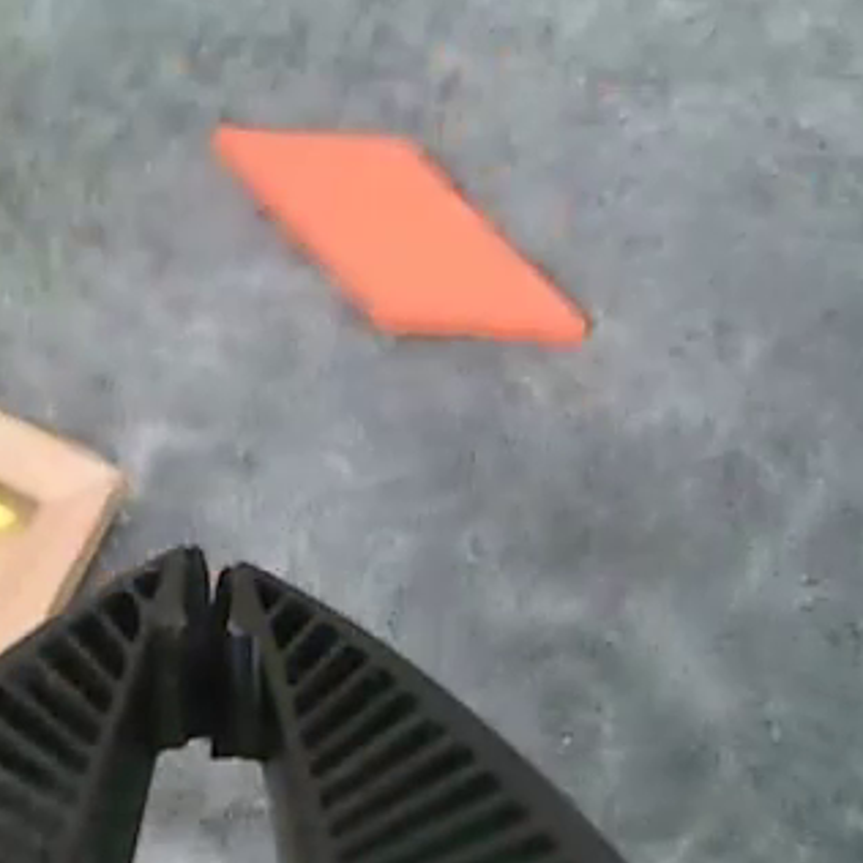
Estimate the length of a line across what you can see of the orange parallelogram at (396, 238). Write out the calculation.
True span ≈ 3.0 cm
Endpoints: (344, 291), (453, 180)
Span in pixels = √((453 - 344)² + (291 - 180)²) = 156 px
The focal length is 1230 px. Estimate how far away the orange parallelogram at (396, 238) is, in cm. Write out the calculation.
Depth = focal length · true span / span in pixels = 1230 · 3.0 / 156 = 23.7 cm
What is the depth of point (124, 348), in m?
0.222
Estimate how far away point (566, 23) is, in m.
0.243
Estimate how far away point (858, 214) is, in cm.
22.9
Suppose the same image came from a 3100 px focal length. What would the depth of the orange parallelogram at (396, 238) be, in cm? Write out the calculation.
Depth = focal length · true span / span in pixels = 3100 · 3.0 / 156 = 59.6 cm
